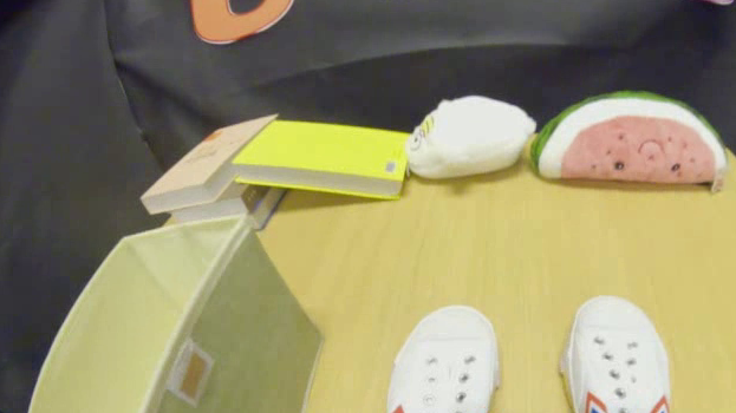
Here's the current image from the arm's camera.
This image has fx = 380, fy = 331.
sensor-to-wooden table located at column 538, row 250 distance (centimetres): 39
range to the watermelon-slice plush located at column 632, row 142 (centimetres): 41
camera range to the yellow book located at column 325, row 156 (centimetres): 59
the wooden table located at column 538, row 250–the white plush toy located at column 469, row 136 distance (centimetres): 21
range the spot at column 347, row 181 to the watermelon-slice plush located at column 632, row 142 (centimetres): 40
lens-to-white plush toy located at column 469, row 136 distance (centimetres): 51
